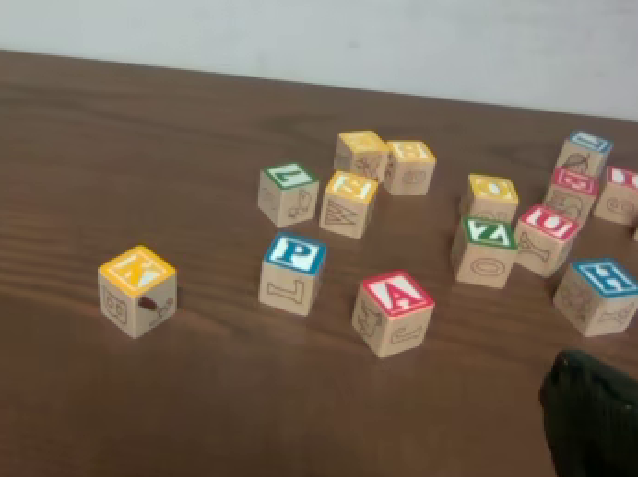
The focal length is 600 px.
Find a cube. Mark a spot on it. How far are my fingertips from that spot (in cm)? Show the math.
Where the fingertips would meet: at (243, 385), depth ≈ 9.5 cm
Cube: at (600, 295), depth ≈ 32.2 cm
Forward = object depth − fingertip depth = 32.2 − 9.5 = 22.7 cm
Right of the fingertips ≈ 19.1 cm
Down from the fingertips ≈ 3.2 cm
Straight-line distance = √(forward² + right² + down²) = √(22.7² + 19.1² + 3.2²) = 29.8 cm
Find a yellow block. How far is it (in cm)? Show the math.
Position in the image: (137, 271)
Opposite edges: (115, 284), (158, 257)
Span in the image = √((158 − 115)² + (284 − 257)²) = 51 px
True span ≈ 2.8 cm
Distance from the camera = focal length × true span ÷ span in the image = 600 × 2.8 ÷ 51 = 32.9 cm
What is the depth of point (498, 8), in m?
0.561
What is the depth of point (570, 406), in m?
0.086
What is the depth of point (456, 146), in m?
0.521
